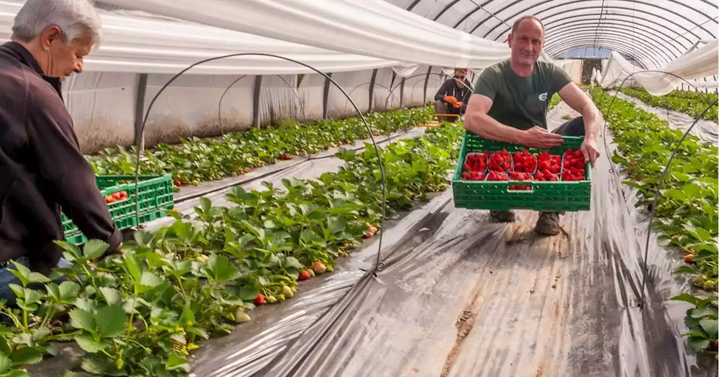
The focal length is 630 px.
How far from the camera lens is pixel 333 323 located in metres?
2.69

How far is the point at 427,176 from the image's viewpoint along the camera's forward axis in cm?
541

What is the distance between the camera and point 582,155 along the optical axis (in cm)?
404

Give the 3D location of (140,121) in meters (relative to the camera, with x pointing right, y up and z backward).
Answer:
(-2.71, 0.82, -7.83)

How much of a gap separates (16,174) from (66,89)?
15.8ft

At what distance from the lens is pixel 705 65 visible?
7340 mm

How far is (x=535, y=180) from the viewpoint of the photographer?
3.86 m

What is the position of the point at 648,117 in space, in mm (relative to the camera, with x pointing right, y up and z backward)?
(4790, 1168, -10500)

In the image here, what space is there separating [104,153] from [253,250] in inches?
161

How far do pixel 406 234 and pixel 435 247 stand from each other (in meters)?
0.26

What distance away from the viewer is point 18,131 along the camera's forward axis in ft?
7.22

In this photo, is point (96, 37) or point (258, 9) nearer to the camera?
point (96, 37)

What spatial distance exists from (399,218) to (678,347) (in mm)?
2270

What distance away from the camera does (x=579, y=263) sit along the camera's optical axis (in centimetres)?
361

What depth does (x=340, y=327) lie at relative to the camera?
2666 mm

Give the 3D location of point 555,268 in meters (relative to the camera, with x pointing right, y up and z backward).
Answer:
(1.09, -0.44, -3.51)

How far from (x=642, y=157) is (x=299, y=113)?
7.25 metres

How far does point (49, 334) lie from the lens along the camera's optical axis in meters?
2.25

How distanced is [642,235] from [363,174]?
2.07m

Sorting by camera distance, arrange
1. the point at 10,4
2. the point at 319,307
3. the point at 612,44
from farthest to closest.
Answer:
the point at 612,44 > the point at 10,4 > the point at 319,307

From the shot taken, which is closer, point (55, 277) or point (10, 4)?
point (55, 277)

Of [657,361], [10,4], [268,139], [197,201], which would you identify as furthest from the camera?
[268,139]
